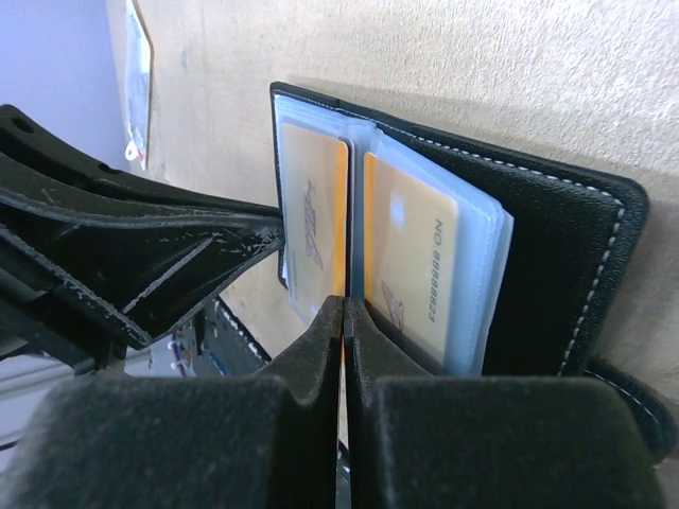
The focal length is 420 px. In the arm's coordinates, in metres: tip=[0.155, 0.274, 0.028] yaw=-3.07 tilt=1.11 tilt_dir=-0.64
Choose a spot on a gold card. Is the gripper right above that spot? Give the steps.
Gold card: at (411, 217)
Spot straight below the gripper: (384, 294)
Offset right in the image: about 0.038 m
Offset up in the image: about 0.036 m
Image right, in the arm's axes = (cos(yaw), sin(yaw)) = (cos(-3.07), sin(-3.07)) = (-0.997, -0.072)
Image up, in the arm's axes = (-sin(yaw), cos(yaw)) = (0.072, -0.997)
Move = offset right * image right + offset up * image up = 0.038 * (-0.997, -0.072) + 0.036 * (0.072, -0.997) = (-0.035, -0.039) m
Goal = tip + move = (0.155, 0.274) + (-0.035, -0.039) = (0.120, 0.235) m
Length of the move = sqrt((-0.035)^2 + (-0.039)^2) = 0.052 m
Lined up (within 0.02 m)? 0.052 >= 0.02, so no
